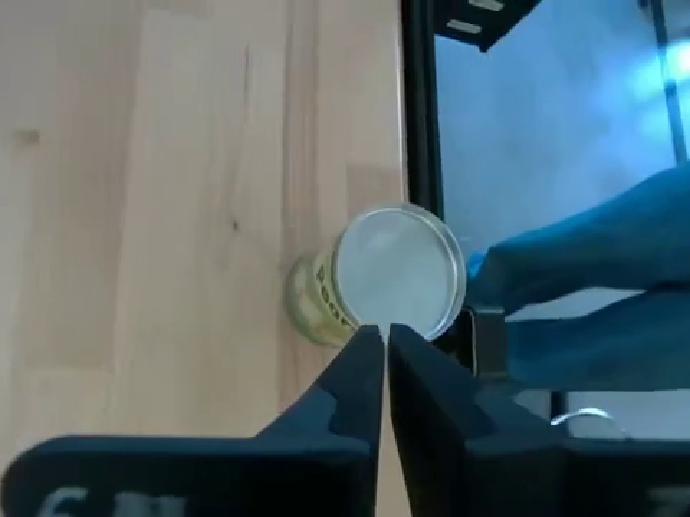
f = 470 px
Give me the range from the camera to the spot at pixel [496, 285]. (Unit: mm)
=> 1086 mm
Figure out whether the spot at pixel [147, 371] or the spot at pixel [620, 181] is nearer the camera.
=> the spot at pixel [147, 371]
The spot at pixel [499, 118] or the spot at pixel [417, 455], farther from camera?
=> the spot at pixel [499, 118]
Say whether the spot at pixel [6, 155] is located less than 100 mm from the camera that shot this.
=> no
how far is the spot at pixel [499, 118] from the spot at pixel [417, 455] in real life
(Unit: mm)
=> 1611 mm
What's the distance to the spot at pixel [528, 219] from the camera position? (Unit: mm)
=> 1490 mm
